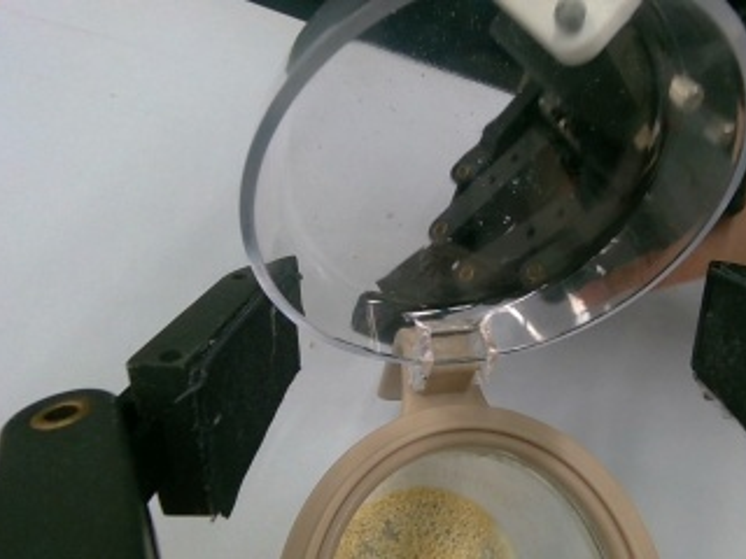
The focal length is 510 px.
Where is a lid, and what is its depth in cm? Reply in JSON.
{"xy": [423, 224], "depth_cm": 9.9}
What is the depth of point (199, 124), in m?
0.276
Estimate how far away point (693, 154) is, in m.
0.084
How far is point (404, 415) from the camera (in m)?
0.116
